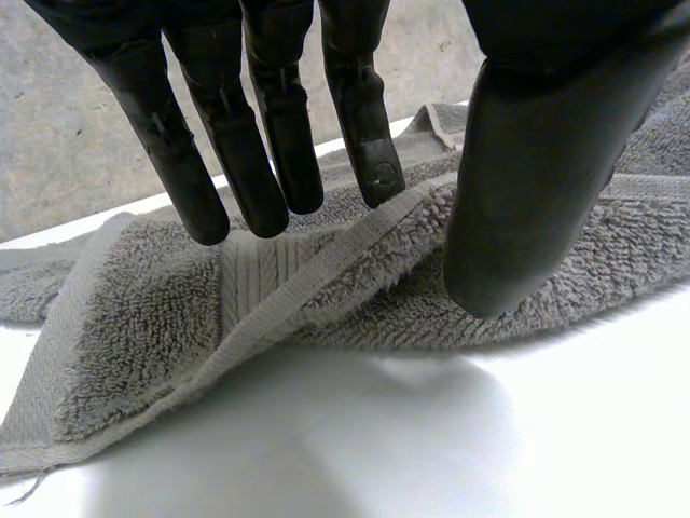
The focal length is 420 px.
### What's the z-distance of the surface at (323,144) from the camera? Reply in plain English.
It's roughly 697 millimeters from the lens.

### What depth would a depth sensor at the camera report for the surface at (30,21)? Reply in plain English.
471 millimeters or so.

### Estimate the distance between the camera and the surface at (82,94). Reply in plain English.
512 millimeters, roughly.

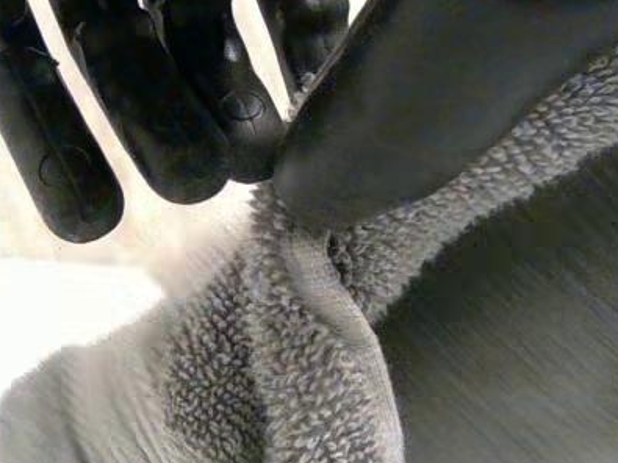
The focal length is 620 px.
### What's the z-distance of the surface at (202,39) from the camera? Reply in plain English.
It's roughly 132 millimeters from the lens.

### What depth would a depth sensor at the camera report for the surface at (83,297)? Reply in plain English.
560 millimeters or so.

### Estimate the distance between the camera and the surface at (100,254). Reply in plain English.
634 millimeters, roughly.

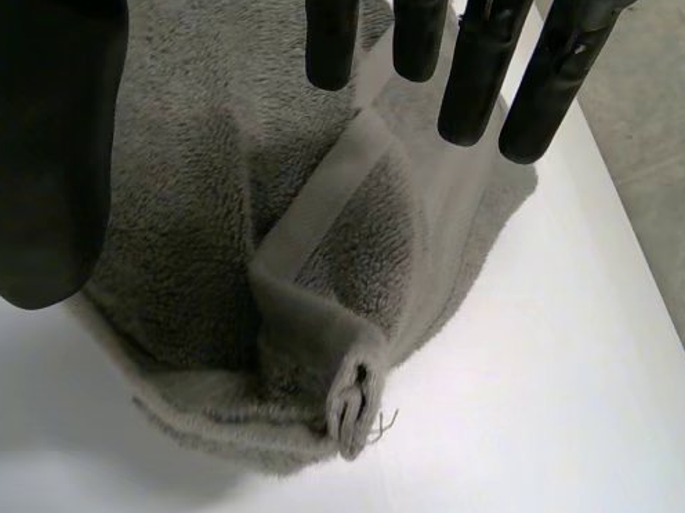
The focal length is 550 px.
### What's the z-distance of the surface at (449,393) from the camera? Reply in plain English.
It's roughly 269 millimeters from the lens.

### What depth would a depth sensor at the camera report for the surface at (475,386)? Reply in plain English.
286 millimeters or so.

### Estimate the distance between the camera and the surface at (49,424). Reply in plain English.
154 millimeters, roughly.

